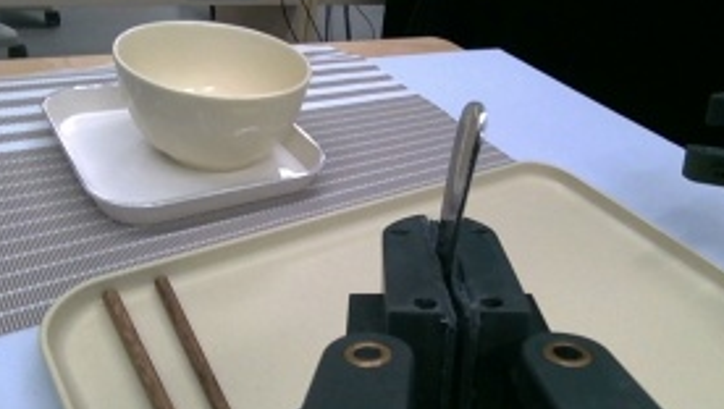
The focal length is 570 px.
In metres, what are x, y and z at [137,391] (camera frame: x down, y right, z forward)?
(0.077, -0.091, 0.231)

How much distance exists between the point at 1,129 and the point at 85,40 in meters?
1.765

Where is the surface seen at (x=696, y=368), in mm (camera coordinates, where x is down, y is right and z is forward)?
(90, 184, 302)

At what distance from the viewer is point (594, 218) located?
16.52 inches

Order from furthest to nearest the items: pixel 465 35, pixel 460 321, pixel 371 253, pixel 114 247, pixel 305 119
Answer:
pixel 465 35
pixel 305 119
pixel 371 253
pixel 114 247
pixel 460 321

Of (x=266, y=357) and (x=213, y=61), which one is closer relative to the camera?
(x=266, y=357)

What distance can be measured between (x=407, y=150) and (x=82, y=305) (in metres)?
0.275

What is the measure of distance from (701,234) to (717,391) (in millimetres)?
185

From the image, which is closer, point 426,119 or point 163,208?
point 163,208

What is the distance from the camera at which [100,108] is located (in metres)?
0.412

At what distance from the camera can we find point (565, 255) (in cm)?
37.3

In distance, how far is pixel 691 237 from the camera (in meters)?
0.429

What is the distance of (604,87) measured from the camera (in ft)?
4.389

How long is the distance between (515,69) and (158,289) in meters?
0.541

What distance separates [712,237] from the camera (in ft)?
1.427

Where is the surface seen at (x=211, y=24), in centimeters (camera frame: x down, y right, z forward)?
(-12.6, -10.6, 40.8)

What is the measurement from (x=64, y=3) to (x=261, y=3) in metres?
0.514

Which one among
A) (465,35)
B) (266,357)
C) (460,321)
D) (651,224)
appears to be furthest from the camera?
(465,35)

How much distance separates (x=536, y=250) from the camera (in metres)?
0.372

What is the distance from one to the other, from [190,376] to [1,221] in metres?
0.145

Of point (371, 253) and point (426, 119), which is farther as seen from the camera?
point (426, 119)

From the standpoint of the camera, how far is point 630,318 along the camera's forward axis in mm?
330

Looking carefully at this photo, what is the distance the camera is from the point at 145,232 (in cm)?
31.7
